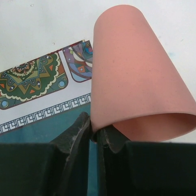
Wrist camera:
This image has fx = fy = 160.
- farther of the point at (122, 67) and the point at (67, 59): the point at (67, 59)
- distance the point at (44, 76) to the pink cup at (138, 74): 15 cm
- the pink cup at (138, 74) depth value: 11 cm
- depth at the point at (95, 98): 12 cm
